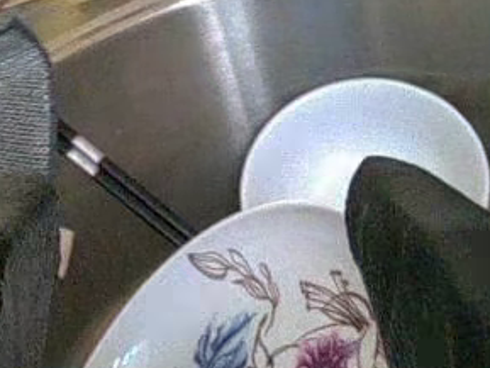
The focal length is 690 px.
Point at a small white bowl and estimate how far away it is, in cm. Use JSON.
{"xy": [306, 156], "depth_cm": 39.9}
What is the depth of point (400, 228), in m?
0.08
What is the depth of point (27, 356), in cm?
7.9
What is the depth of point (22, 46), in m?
0.38
